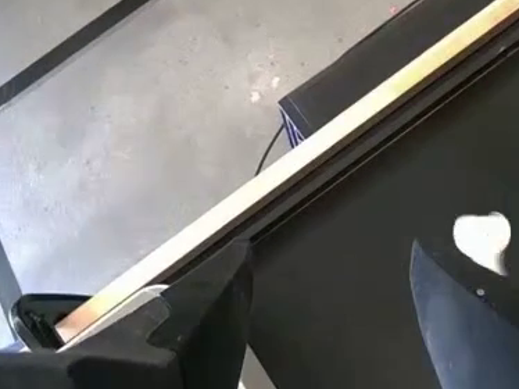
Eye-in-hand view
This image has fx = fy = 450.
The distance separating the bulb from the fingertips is twenty-three centimetres.
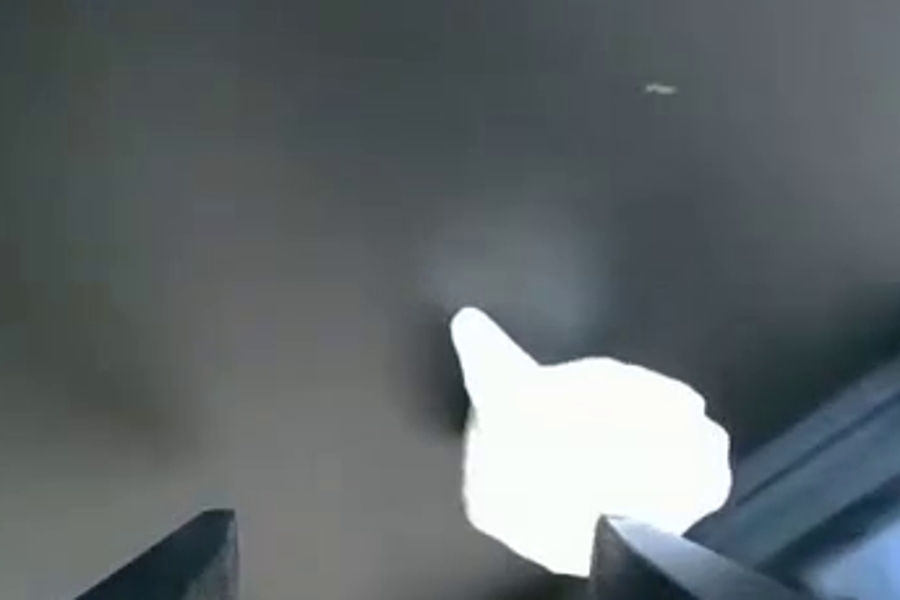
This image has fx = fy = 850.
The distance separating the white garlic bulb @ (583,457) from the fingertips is three centimetres.
